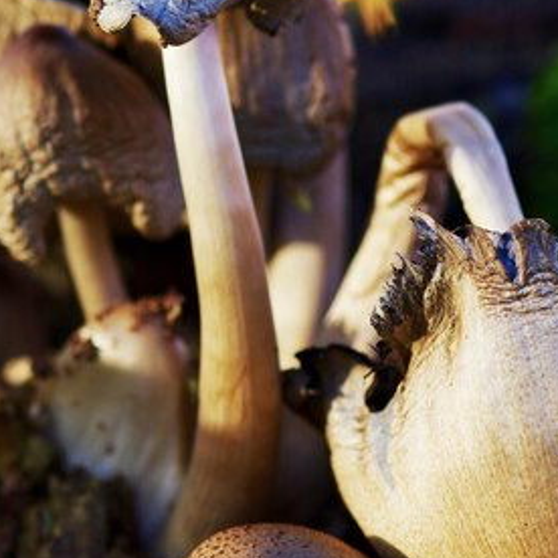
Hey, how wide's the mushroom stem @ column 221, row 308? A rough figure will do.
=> Around 6 mm, I'd say.
